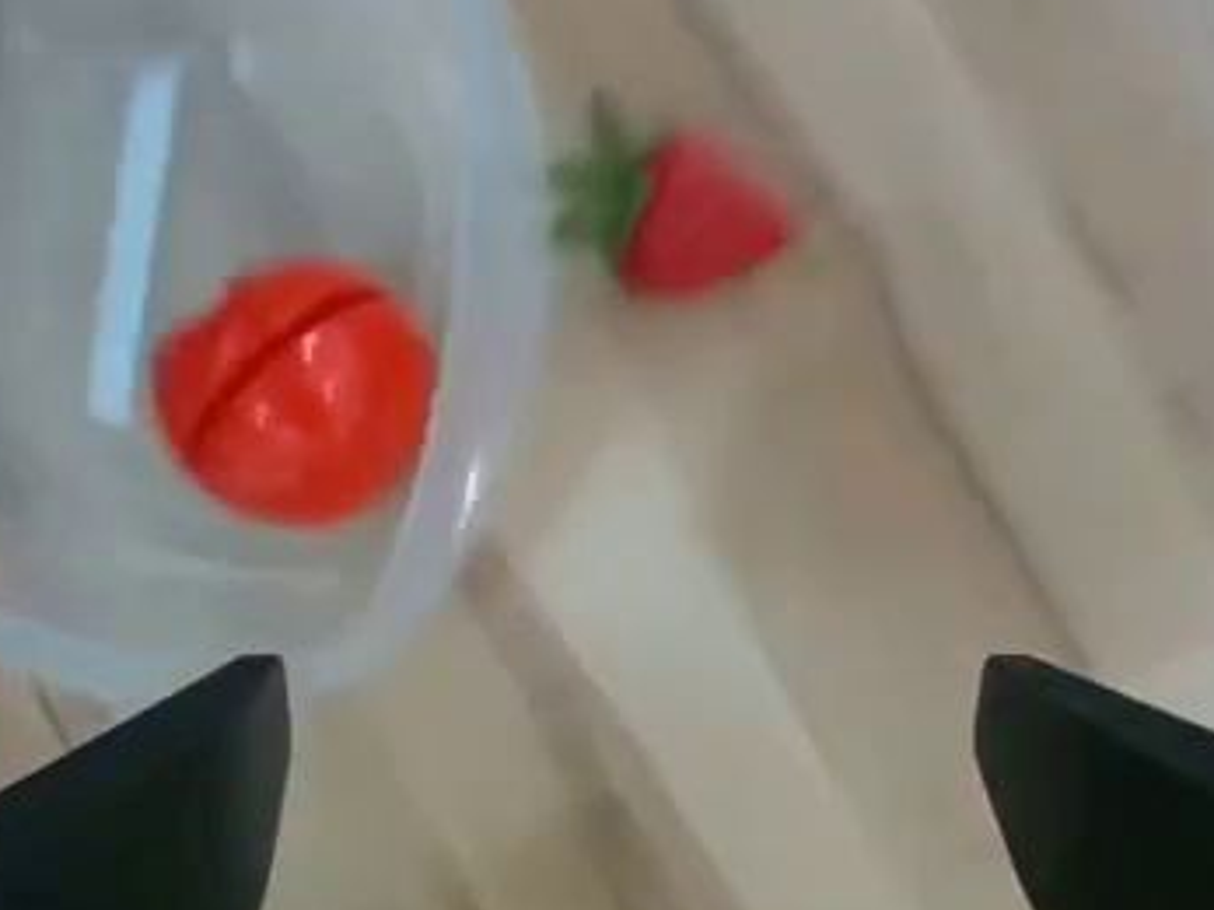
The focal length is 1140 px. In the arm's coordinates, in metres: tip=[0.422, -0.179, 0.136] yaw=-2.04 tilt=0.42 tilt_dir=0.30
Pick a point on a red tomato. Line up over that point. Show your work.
Red tomato: at (295, 379)
Going straight down, the gripper lands at: (802, 568)
Offset right in the image ~ -0.087 m
Offset up in the image ~ 0.037 m
Image right, in the arm's axes = (cos(yaw), sin(yaw)) = (cos(-2.04), sin(-2.04)) = (-0.452, -0.892)
Image up, in the arm's axes = (-sin(yaw), cos(yaw)) = (0.892, -0.452)
Move = offset right * image right + offset up * image up = -0.087 * (-0.452, -0.892) + 0.037 * (0.892, -0.452) = (0.072, 0.061) m
Goal = tip + move = (0.422, -0.179) + (0.072, 0.061) = (0.494, -0.118) m
Length of the move = sqrt(0.072**2 + 0.061**2) = 0.094 m
Lined up to begin with (within 0.02 m)? 0.094 >= 0.02, so no
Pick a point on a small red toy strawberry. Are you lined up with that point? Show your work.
Small red toy strawberry: at (669, 211)
Going straight down, the gripper lands at: (802, 568)
Offset right in the image ~ -0.028 m
Offset up in the image ~ 0.075 m
Image right, in the arm's axes = (cos(yaw), sin(yaw)) = (cos(-2.04), sin(-2.04)) = (-0.452, -0.892)
Image up, in the arm's axes = (-sin(yaw), cos(yaw)) = (0.892, -0.452)
Move = offset right * image right + offset up * image up = -0.028 * (-0.452, -0.892) + 0.075 * (0.892, -0.452) = (0.080, -0.009) m
Goal = tip + move = (0.422, -0.179) + (0.080, -0.009) = (0.502, -0.188) m
Length of the move = sqrt(0.080**2 + (-0.009)**2) = 0.081 m
Lined up (within 0.02 m)? 0.081 >= 0.02, so no
